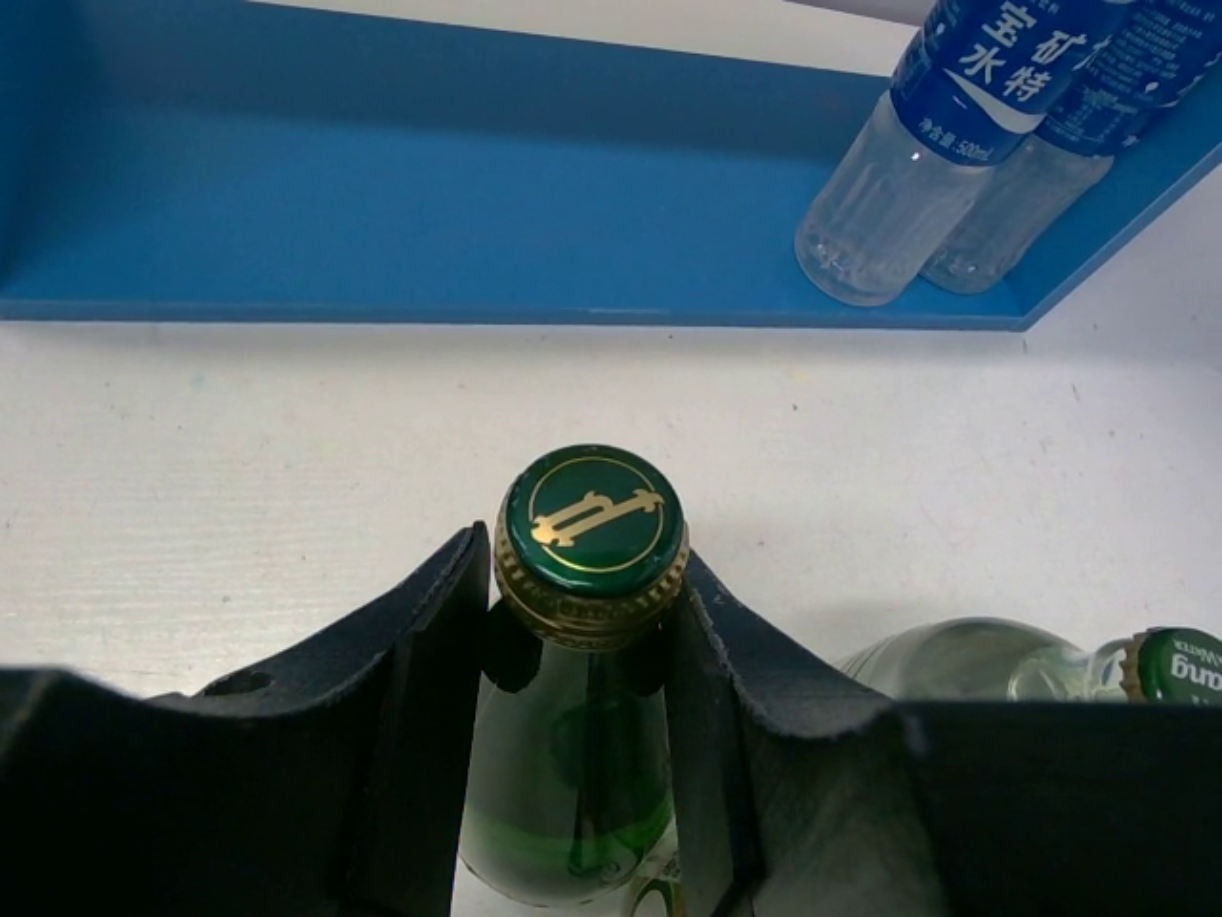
Measured across, the green Chang cap near (592, 533) comes to 31 millimetres.
The distance from the green Chang cap near (592, 533) to the bottle near (986, 65) is 259 millimetres.
The camera is separated from the green Chang cap near (592, 533) by 119 millimetres.
